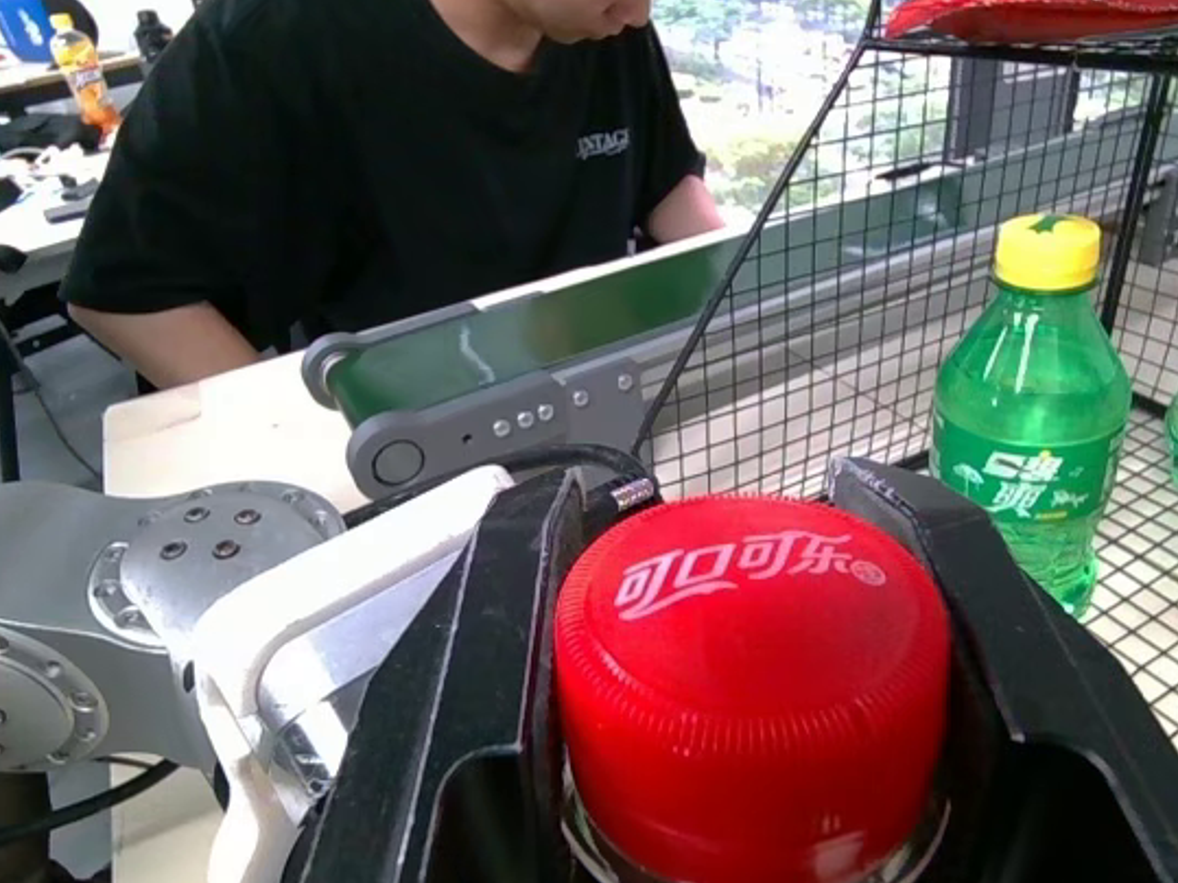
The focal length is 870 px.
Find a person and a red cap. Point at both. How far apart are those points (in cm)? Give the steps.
Person: pixel (392, 134), depth ≈ 71.0 cm
Red cap: pixel (750, 689), depth ≈ 5.9 cm
Gap across the image ≈ 34.3 cm
Depth gap = 71.0 - 5.9 = 65.1 cm
Straight-line distance = √(gap across the image² + depth gap²) = √(34.3² + 65.1²) = 73.6 cm
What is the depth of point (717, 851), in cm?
6.0
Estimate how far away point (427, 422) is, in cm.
37.2
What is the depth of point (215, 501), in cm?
21.6
